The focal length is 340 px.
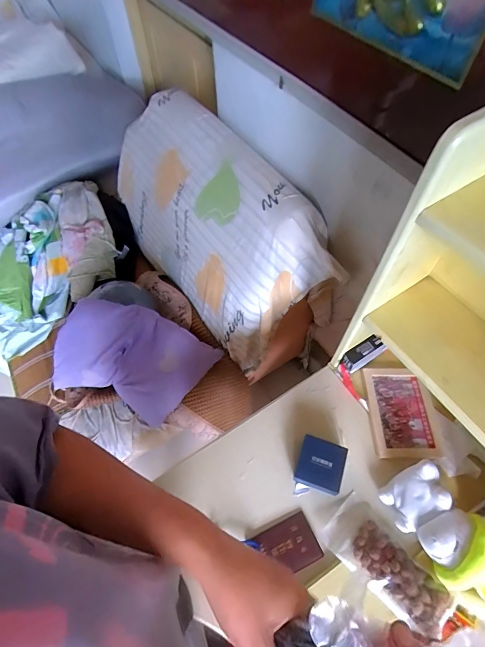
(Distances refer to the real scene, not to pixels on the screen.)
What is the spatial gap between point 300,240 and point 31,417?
0.674 m

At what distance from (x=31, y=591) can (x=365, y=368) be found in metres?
0.648

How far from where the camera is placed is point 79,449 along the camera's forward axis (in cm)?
35.0

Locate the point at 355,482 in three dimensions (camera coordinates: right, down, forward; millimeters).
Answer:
(201, 283, 612)

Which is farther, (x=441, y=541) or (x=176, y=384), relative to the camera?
(x=176, y=384)

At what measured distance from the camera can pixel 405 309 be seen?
1.811ft

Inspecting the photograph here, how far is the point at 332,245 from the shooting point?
0.904 m

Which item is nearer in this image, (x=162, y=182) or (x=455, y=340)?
(x=455, y=340)

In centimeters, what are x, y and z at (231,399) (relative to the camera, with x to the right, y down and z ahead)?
(-3.3, 24.1, 108.7)

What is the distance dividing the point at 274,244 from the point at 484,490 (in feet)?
2.095

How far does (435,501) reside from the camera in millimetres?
530

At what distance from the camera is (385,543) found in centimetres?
54.8

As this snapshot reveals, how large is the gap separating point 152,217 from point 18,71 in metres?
1.203

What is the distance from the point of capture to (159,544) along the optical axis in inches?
11.72

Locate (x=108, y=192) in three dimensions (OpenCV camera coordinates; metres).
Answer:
(-0.617, -0.605, 1.588)

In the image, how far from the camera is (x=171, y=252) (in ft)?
3.796

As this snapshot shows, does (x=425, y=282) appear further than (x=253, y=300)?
No

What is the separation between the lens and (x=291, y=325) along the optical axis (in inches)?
43.56

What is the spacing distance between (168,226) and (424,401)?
34.17 inches

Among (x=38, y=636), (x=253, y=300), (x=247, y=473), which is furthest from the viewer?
(x=253, y=300)

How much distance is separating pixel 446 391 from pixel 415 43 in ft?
1.697

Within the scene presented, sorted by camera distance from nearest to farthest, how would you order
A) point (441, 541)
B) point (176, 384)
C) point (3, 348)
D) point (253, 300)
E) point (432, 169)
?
point (432, 169), point (441, 541), point (253, 300), point (176, 384), point (3, 348)

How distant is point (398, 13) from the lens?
18.80 inches
